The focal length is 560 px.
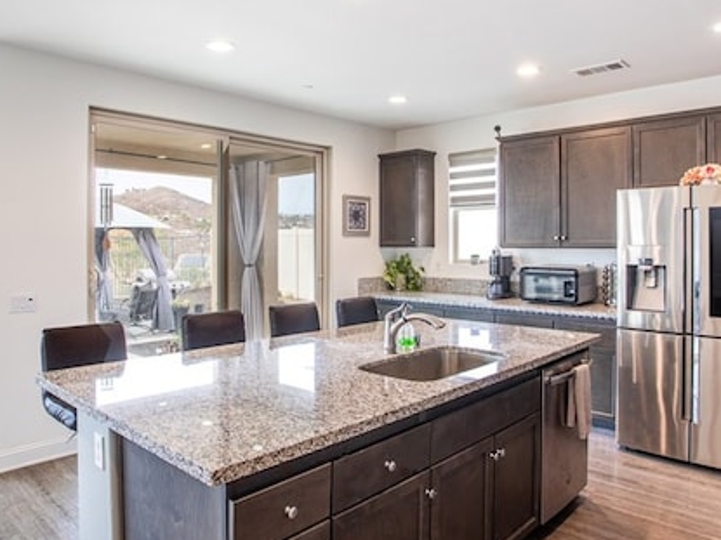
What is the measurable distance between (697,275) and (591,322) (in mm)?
868

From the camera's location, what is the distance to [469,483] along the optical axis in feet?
7.47

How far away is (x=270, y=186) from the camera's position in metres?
5.30

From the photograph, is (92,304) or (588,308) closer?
(92,304)

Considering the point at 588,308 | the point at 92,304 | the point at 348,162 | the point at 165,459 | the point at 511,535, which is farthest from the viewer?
the point at 348,162

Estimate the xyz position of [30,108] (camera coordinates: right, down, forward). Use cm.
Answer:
(-213, -104, 344)

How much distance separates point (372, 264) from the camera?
6.15 m

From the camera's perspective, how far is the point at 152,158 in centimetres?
429

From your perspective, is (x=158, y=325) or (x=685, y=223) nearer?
(x=685, y=223)

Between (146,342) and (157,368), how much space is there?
7.30 feet

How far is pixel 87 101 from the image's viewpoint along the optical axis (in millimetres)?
3721

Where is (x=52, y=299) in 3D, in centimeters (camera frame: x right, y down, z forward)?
(-204, 19, 361)

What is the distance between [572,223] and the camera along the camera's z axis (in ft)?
15.9

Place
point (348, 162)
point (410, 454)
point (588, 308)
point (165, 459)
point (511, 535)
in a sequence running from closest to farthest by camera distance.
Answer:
1. point (165, 459)
2. point (410, 454)
3. point (511, 535)
4. point (588, 308)
5. point (348, 162)

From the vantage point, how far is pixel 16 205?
341 centimetres

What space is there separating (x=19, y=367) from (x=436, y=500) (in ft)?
9.29

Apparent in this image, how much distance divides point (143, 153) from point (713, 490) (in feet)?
14.5

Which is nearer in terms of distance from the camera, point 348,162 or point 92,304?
point 92,304

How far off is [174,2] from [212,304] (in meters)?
2.61

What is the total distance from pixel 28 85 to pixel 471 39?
9.26ft

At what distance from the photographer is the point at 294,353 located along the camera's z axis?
272 centimetres

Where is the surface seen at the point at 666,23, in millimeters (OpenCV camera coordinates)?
(1723, -1400, 3220)

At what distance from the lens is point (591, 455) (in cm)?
403
